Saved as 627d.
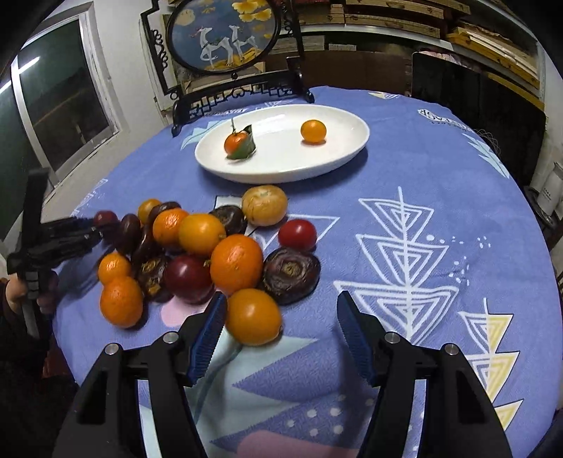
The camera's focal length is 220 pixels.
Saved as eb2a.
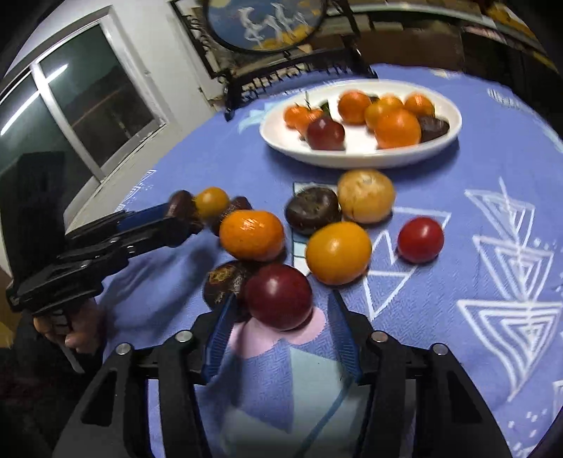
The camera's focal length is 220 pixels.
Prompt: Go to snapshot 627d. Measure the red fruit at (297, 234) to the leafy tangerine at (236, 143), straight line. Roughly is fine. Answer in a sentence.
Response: The distance of the red fruit at (297, 234) from the leafy tangerine at (236, 143) is about 18 cm.

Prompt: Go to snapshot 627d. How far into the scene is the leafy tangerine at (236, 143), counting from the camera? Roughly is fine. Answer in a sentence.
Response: The leafy tangerine at (236, 143) appears at a camera distance of 28 cm.

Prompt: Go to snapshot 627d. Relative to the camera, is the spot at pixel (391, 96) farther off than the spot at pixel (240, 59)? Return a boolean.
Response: true

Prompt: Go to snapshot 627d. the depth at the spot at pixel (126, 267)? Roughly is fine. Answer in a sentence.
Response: Measured from the camera, the spot at pixel (126, 267) is 17 cm away.

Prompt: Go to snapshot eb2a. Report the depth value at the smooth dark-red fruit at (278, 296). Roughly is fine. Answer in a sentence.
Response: The camera is separated from the smooth dark-red fruit at (278, 296) by 11 cm.

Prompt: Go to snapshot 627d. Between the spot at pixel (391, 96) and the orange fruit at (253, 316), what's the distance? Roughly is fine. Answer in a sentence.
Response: Between the spot at pixel (391, 96) and the orange fruit at (253, 316), the distance is 72 cm.

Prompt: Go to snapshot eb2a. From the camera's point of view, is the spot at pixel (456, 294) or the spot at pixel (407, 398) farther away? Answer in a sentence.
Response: In terms of distance to the camera, between the spot at pixel (407, 398) and the spot at pixel (456, 294) the larger belongs to the spot at pixel (456, 294).

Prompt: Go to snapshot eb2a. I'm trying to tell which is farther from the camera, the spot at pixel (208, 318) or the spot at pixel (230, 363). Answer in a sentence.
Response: Of the spot at pixel (208, 318) and the spot at pixel (230, 363), the camera is farther from the spot at pixel (230, 363).

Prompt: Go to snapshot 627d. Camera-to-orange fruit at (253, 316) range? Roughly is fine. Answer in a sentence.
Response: The range from the camera to the orange fruit at (253, 316) is 12 cm.

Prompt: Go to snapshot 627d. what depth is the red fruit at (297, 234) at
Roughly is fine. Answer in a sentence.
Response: From where the picture was taken, the red fruit at (297, 234) is about 17 cm away.

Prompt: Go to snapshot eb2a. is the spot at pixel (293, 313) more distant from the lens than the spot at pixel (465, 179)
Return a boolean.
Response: false

